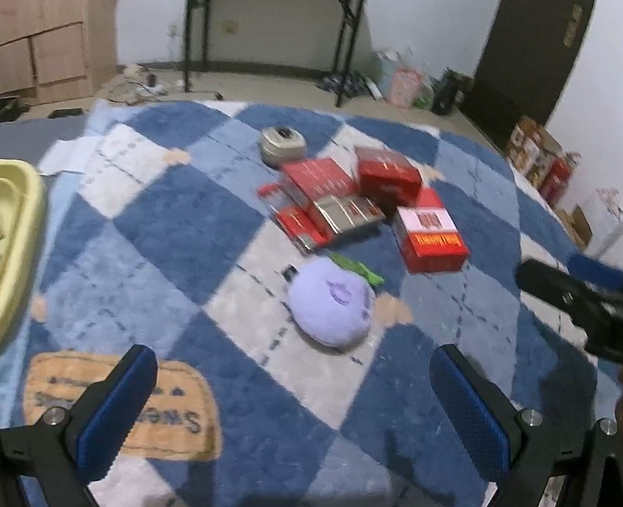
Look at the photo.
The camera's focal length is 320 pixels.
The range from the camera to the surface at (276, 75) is 1.93 meters.
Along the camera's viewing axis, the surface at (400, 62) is 1.82 meters out.
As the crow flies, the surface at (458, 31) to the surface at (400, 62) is 0.57 meters.
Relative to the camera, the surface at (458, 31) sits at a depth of 1.73 meters.
